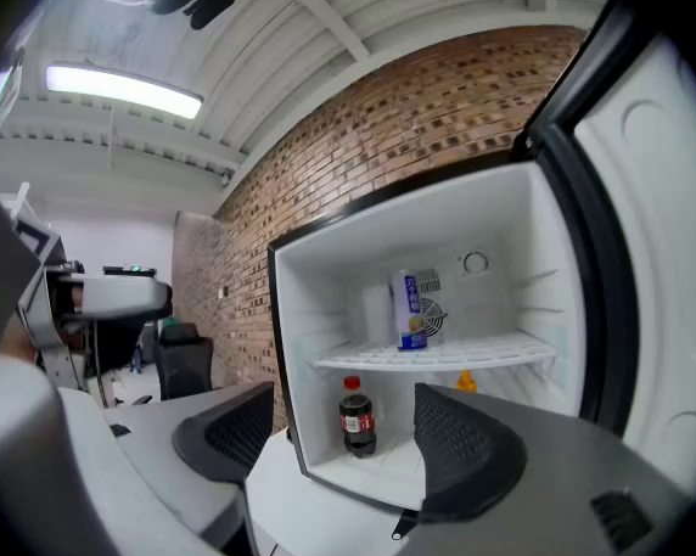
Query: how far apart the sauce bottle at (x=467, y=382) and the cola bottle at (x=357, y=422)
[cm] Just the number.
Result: 19.4
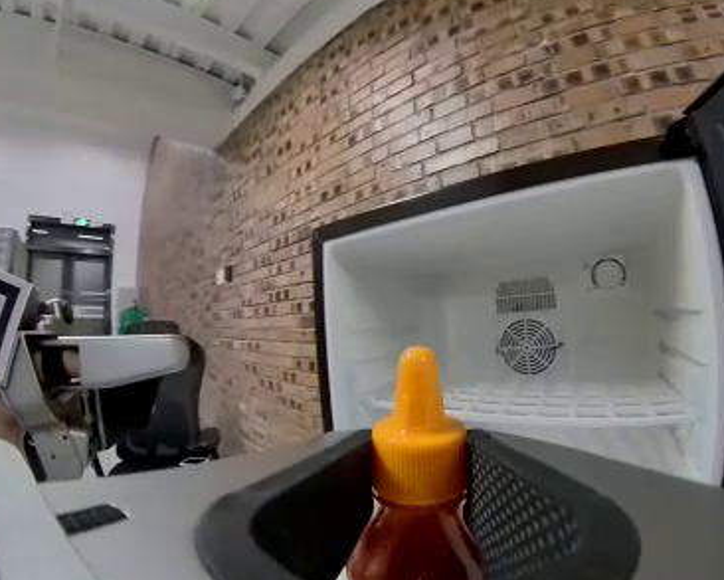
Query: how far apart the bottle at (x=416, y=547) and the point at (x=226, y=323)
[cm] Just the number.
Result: 201.0
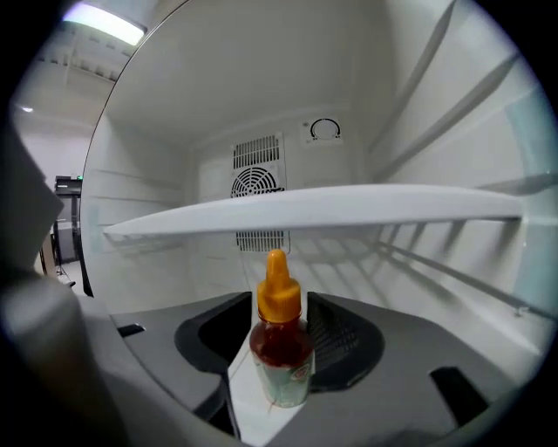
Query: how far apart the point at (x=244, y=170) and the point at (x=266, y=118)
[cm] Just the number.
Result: 10.3
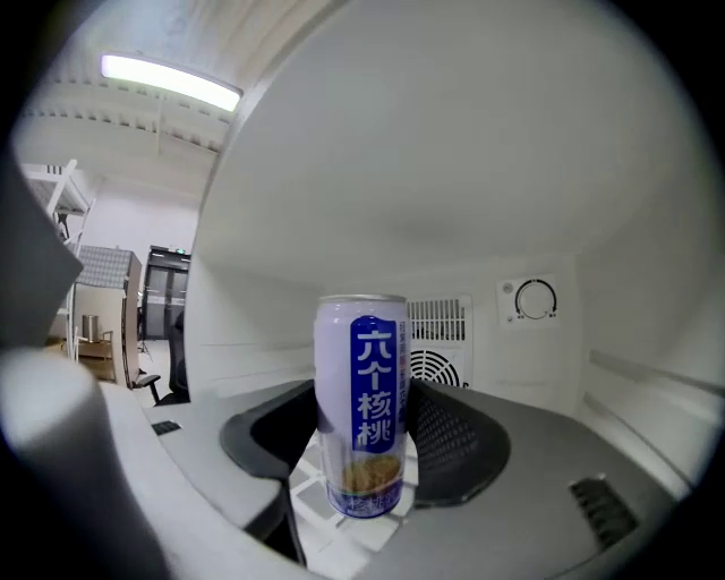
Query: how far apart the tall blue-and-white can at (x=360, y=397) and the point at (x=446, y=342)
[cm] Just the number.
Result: 15.9
